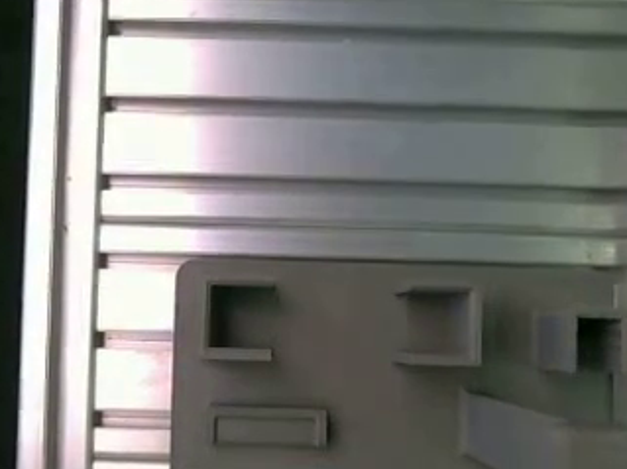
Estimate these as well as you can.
need distance the surface at (586, 201) to the flat grey fixture at (348, 371)
Roughly is fine.
=> 15 centimetres
distance from camera to the flat grey fixture at (348, 371)? Roughly is fine.
=> 38 centimetres
the worktop at (407, 67) further than 90 centimetres from cam
=> nope
Give an estimate of the distance between the surface at (431, 148) and the surface at (331, 65). Roughly is fine.
=> 7 centimetres
Report the point-to-point distance between the surface at (557, 291) and the worktop at (407, 67). Roughly is fine.
=> 14 centimetres
